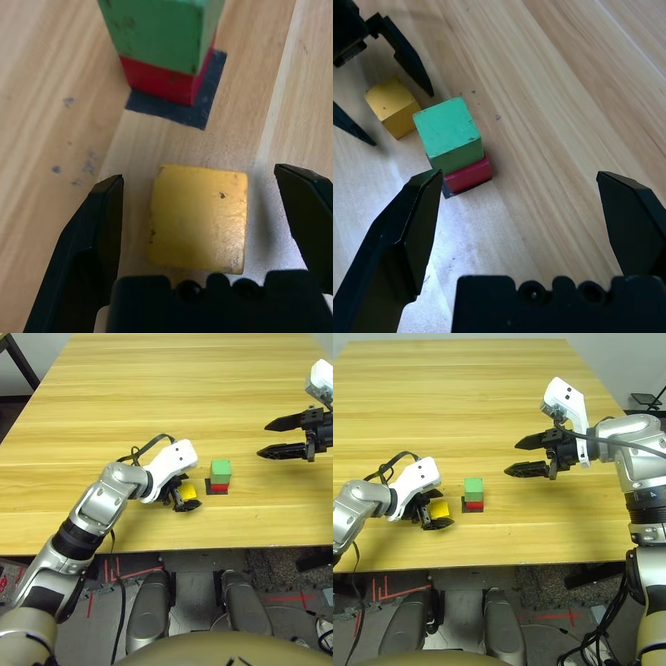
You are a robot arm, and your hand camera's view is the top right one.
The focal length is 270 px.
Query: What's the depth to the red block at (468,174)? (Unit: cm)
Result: 23.3 cm, roughly.
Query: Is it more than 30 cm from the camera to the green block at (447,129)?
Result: nope
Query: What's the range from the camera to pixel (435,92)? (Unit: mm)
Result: Somewhere near 305 mm.
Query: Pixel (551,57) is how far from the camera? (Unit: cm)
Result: About 32.1 cm.
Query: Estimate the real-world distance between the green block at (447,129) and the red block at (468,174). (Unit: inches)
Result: Around 1.9 in, point to point.
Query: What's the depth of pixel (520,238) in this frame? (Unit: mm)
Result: Maybe 245 mm.
